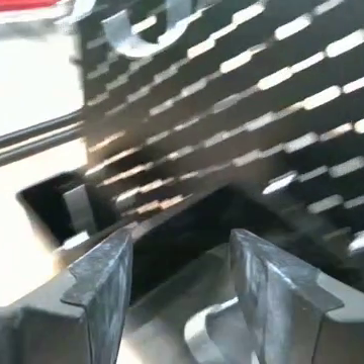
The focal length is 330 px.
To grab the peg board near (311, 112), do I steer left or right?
Right, as far as I can tell.

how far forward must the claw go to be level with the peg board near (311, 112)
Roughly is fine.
The peg board near (311, 112) is 7 cm ahead.

